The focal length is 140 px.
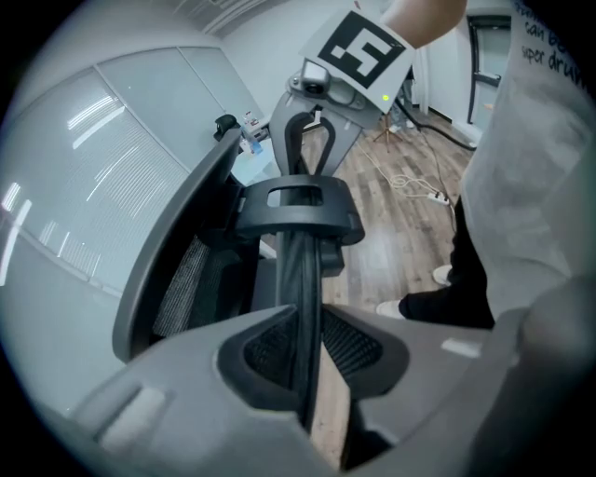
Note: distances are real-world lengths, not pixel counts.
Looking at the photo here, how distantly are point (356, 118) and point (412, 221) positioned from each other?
132.4 centimetres

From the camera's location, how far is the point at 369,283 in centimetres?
99.4

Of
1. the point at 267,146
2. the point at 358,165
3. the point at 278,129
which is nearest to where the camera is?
the point at 278,129

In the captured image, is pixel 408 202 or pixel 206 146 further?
pixel 206 146

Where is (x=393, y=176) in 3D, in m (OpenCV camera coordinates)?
(1.069, -0.716, 1.388)

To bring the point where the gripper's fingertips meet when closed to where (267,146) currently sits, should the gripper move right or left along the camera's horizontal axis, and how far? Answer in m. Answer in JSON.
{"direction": "left", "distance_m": 0.311}

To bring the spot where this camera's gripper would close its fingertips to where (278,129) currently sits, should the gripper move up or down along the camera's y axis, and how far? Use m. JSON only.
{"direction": "up", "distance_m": 0.190}

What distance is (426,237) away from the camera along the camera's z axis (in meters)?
0.956

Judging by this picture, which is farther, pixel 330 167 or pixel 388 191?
pixel 388 191

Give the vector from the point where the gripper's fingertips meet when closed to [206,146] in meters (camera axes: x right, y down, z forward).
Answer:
(-1.173, -1.177, 1.242)

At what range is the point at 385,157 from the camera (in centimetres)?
158.8

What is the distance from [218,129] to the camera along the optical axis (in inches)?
55.38

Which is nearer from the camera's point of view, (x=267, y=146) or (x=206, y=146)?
(x=267, y=146)

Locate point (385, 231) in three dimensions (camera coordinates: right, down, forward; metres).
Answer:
(0.740, -0.058, 1.138)

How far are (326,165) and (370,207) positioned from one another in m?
1.348

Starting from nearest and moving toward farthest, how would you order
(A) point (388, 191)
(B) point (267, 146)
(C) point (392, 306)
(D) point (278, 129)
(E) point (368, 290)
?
(D) point (278, 129)
(C) point (392, 306)
(E) point (368, 290)
(B) point (267, 146)
(A) point (388, 191)

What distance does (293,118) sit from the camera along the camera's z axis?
147 mm

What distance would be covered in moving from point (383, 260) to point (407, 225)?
402 millimetres

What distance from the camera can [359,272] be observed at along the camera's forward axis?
106.3 cm

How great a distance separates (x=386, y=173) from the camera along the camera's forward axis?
1.449m

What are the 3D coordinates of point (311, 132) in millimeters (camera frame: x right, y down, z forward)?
(256, -2657, 3053)

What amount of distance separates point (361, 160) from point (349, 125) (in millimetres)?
2013

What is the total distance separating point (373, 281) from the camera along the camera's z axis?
98.7cm

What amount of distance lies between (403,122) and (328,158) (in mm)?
3170

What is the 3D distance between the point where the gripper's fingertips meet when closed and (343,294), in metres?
1.054

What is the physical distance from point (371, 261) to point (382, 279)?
16.8cm

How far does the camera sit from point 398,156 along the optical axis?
4.977ft
